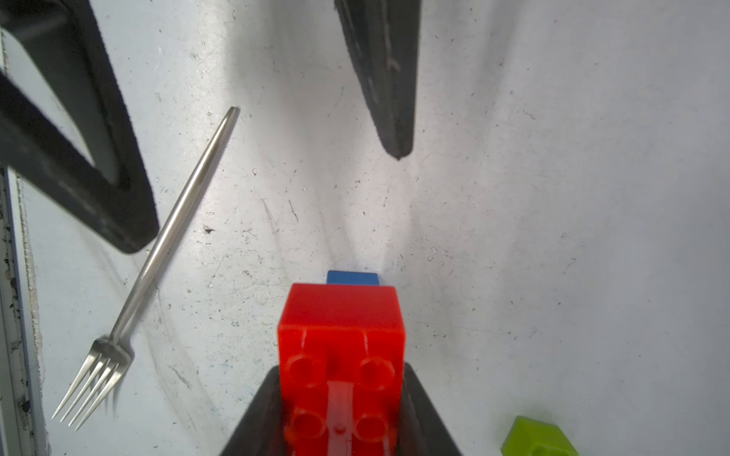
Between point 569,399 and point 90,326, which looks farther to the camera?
point 569,399

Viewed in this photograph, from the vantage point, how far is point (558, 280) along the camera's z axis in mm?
193

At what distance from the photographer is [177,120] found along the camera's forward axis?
0.150m

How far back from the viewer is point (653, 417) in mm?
226

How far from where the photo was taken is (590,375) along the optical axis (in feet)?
0.700

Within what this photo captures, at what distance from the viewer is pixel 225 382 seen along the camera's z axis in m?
0.199

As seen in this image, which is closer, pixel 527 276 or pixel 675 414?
pixel 527 276

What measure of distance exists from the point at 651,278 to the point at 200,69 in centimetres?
29.1

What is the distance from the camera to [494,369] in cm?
20.8

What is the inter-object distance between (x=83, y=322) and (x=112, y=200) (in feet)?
0.609

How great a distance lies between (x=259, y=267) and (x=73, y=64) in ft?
0.417

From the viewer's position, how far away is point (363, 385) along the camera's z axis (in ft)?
0.239

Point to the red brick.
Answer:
[341, 315]

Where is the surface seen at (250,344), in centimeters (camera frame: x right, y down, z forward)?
(-7.8, 7.4, 19.2)

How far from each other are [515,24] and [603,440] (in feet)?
0.884

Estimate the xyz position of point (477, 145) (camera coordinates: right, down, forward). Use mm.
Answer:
(62, -44, 167)

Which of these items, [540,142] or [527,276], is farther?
[527,276]

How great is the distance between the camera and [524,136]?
167 millimetres
